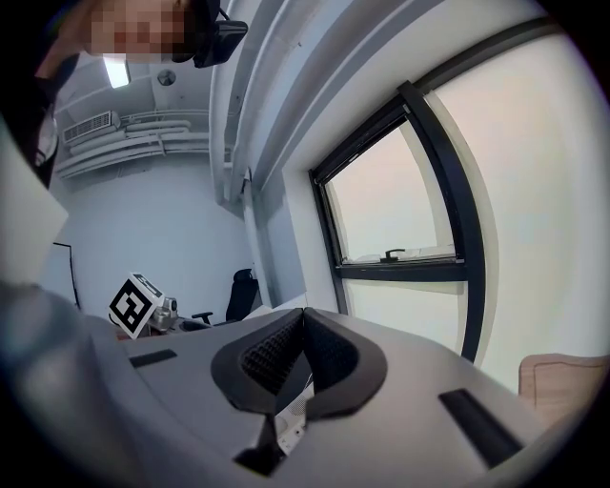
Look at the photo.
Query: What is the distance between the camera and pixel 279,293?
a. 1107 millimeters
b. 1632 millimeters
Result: b
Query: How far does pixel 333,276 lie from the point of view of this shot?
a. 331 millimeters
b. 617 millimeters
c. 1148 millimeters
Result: c
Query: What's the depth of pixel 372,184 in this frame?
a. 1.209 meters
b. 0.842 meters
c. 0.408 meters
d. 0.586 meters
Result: b
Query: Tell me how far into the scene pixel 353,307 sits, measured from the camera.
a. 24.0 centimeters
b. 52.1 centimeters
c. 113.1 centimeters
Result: c
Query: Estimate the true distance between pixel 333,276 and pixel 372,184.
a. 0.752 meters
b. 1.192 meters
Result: a
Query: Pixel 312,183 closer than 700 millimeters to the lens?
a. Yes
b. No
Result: b
